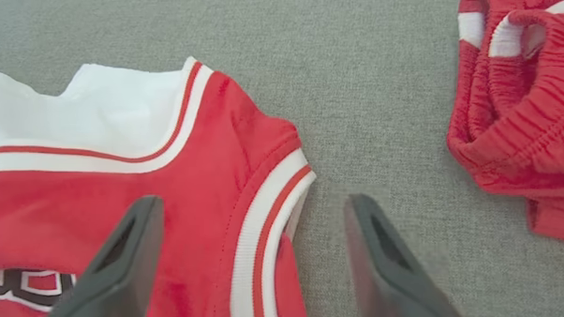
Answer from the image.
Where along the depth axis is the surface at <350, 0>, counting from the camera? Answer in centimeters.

30.5

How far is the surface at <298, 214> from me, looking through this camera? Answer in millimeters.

194

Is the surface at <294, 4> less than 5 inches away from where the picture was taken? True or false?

false

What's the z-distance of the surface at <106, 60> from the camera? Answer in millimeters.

306

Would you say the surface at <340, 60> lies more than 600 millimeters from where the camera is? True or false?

false

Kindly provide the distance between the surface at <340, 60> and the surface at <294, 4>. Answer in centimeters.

7.2

